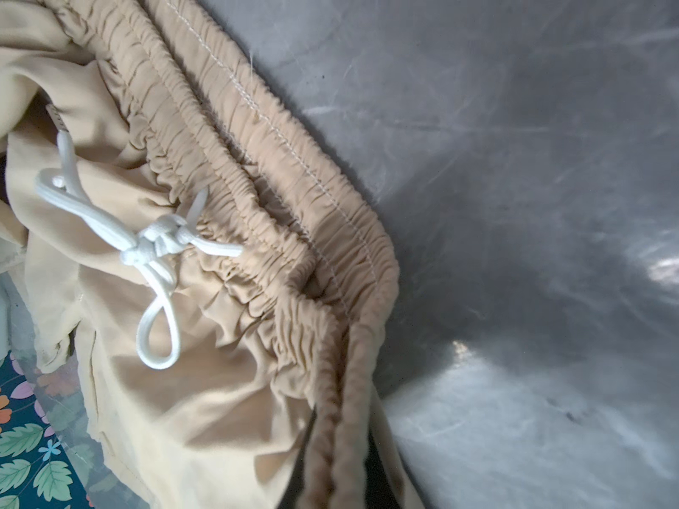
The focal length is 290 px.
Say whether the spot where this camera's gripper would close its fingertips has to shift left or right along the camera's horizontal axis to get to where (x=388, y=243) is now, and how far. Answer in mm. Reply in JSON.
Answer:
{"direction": "right", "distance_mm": 20}

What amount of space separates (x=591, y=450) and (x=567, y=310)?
0.154 ft

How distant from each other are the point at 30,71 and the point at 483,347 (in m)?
0.235

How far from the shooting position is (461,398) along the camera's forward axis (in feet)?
0.372

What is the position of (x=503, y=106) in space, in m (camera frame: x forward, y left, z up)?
(0.081, -0.047, 0.040)

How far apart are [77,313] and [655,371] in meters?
0.384

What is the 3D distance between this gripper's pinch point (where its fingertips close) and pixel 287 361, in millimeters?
36

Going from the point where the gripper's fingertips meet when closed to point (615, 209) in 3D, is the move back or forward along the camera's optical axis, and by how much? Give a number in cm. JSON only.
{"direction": "back", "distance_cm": 2.0}

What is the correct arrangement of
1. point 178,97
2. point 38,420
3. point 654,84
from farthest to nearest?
point 38,420, point 178,97, point 654,84

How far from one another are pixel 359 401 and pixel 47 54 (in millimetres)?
218

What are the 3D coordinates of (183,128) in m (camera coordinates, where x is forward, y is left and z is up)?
(0.131, 0.073, 0.055)

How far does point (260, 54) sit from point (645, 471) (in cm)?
18.9

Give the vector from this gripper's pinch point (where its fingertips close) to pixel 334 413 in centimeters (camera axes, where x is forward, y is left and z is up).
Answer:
(-2.0, -0.1, 0.9)

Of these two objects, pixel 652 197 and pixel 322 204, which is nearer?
pixel 652 197

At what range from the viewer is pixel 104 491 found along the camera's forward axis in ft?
1.519

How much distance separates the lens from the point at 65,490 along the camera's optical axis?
1.884ft

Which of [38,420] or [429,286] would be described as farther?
[38,420]

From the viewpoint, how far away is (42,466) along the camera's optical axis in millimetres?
567

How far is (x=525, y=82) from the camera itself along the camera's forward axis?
78 millimetres

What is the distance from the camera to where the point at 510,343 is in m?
0.099

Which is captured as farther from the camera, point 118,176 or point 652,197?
point 118,176

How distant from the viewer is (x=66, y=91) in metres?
0.138

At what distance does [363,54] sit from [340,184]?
0.137 feet

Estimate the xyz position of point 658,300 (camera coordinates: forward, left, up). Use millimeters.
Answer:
(77, -86, -12)

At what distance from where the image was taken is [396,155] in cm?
9.9

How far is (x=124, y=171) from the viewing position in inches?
5.66

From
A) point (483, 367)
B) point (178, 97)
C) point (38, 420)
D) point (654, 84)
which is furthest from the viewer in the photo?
point (38, 420)
